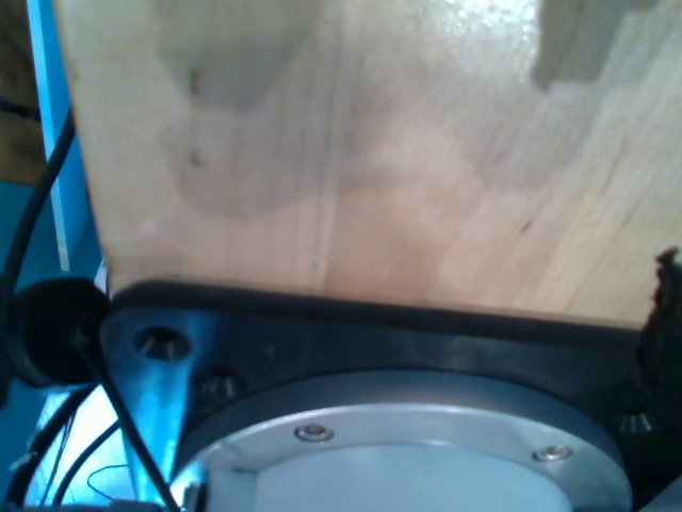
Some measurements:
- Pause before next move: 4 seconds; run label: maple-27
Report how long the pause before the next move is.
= The pause before the next move is 4 seconds.
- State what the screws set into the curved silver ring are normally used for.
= They are normally used to fasten parts firmly together.
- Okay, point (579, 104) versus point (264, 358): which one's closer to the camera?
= point (579, 104)
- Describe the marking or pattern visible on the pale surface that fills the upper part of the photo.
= It has a wood grain of fine streaks, with a few small dark marks.
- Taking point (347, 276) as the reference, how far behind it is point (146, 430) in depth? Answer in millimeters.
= 36
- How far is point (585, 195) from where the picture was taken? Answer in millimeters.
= 114
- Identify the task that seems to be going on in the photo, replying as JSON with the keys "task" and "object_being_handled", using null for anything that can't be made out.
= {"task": null, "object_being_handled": null}
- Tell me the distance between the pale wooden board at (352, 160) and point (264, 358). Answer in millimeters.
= 54
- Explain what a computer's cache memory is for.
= Cache memory keeps frequently used data close to the processor so it can be reached quickly.
